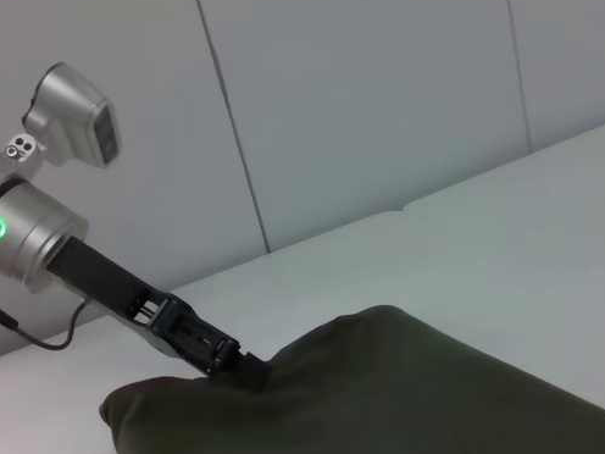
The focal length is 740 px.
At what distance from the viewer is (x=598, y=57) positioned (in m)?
0.98

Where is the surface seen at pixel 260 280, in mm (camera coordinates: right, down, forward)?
(-43, 55, 765)

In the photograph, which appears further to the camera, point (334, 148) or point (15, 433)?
point (334, 148)

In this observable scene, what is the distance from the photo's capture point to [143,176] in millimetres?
789

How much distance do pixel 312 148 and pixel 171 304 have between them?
16.58 inches

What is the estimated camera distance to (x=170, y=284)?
0.82 meters

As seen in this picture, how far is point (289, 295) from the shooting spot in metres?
0.70

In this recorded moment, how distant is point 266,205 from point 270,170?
0.134ft

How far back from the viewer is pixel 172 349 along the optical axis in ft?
1.56

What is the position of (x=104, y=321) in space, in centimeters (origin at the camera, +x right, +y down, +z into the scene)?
(-20.2, 9.7, 76.6)

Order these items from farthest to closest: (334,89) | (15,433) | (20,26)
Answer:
(334,89) → (20,26) → (15,433)

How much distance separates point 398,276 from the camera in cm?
67.2

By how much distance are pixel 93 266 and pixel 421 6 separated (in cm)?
56.6

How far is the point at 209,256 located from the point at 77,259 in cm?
37.8

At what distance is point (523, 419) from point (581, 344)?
0.09 metres

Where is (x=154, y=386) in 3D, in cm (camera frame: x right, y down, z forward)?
(-9.8, 10.6, 49.7)

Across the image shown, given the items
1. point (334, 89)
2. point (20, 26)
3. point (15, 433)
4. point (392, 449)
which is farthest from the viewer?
point (334, 89)

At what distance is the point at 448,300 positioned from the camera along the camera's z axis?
1.949 feet

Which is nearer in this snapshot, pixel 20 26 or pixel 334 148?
pixel 20 26

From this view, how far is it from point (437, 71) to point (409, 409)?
55.1 centimetres

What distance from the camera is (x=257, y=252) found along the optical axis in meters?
0.85

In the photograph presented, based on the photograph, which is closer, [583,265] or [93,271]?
[93,271]

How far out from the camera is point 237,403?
19.18 inches
